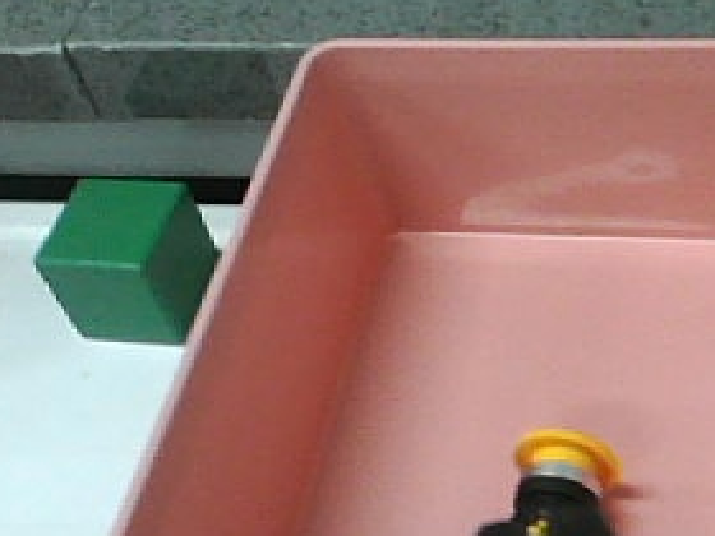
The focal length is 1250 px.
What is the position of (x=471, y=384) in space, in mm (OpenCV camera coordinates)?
(45, 46, 494)

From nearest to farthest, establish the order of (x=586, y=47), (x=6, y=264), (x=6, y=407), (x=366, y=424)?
(x=586, y=47), (x=366, y=424), (x=6, y=407), (x=6, y=264)

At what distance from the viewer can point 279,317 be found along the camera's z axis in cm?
45.8

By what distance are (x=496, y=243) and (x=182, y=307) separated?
135 mm

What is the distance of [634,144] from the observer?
487 millimetres

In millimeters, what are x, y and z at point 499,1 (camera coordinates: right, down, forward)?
(57, -108, 504)

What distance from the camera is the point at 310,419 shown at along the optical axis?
1.576 ft

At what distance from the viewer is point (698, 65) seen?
450 millimetres

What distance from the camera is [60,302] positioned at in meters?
0.544

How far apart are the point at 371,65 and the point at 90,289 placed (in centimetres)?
14.8

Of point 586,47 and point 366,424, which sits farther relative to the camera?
point 366,424

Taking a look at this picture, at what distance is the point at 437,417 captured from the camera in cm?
48.7

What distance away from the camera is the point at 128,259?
0.516 metres

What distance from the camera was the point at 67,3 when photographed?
1.836 feet

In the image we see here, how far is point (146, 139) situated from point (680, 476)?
281 mm

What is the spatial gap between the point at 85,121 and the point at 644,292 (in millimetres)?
255

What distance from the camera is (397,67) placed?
489 mm

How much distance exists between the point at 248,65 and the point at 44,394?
0.526ft

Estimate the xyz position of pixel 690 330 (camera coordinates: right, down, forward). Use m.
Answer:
(0.132, 0.025, 0.487)

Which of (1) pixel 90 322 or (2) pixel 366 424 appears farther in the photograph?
(1) pixel 90 322

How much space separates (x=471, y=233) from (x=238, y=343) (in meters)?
0.153

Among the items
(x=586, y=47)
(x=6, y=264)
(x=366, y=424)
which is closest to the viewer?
(x=586, y=47)
